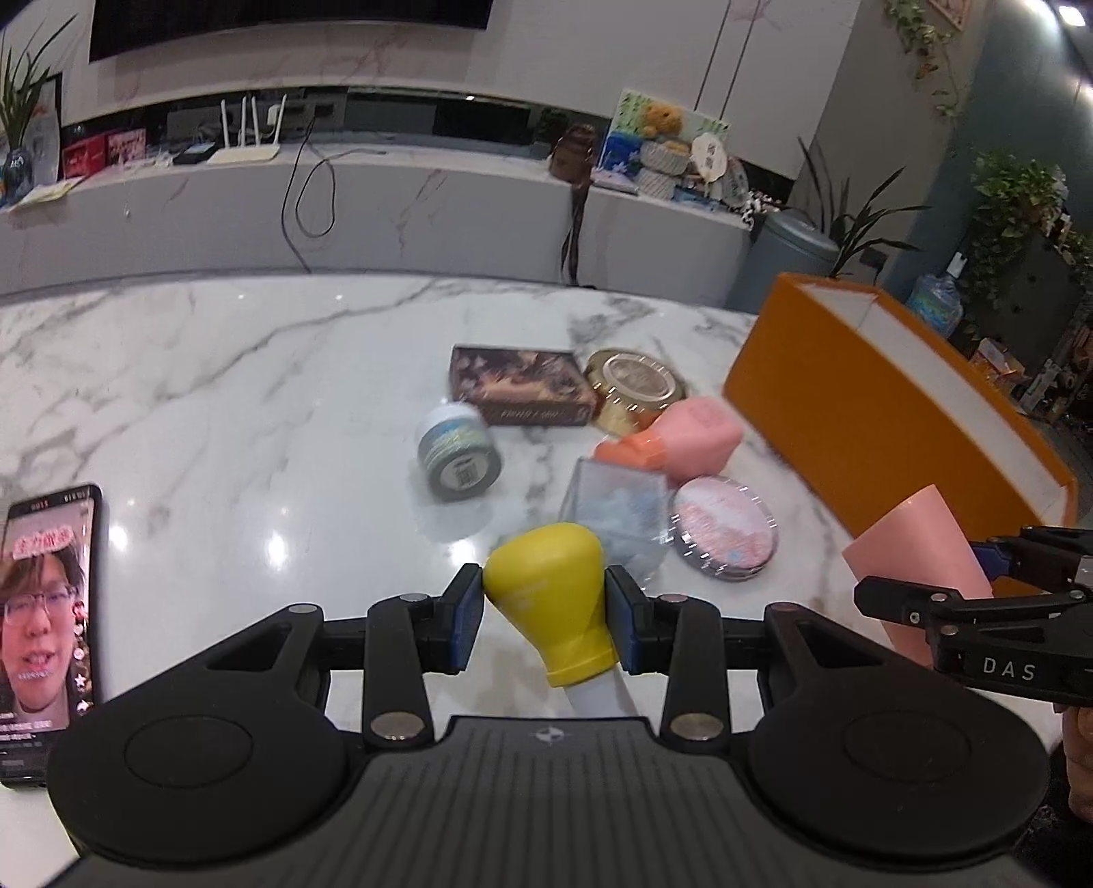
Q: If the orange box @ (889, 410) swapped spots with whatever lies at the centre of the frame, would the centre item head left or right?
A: Right.
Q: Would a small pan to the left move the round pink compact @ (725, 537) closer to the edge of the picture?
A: Yes.
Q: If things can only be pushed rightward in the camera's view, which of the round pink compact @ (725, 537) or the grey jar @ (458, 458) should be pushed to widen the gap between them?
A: The round pink compact.
